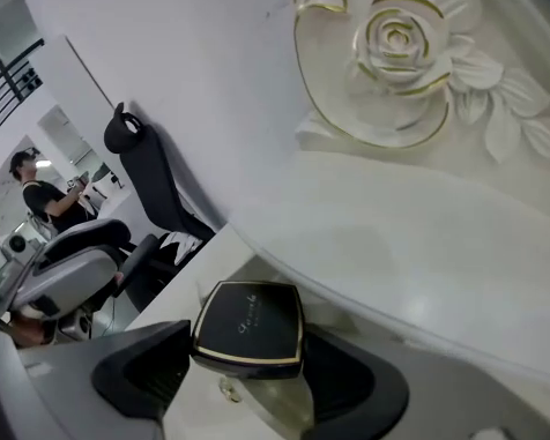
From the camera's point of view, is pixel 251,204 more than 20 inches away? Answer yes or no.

no

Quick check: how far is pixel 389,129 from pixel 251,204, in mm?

~140 millimeters

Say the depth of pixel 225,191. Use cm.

~56.7 centimeters

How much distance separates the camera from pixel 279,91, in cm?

~20.4 centimeters

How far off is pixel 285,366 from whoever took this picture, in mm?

~67 millimeters

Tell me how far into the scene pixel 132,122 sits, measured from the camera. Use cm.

~56.7 centimeters

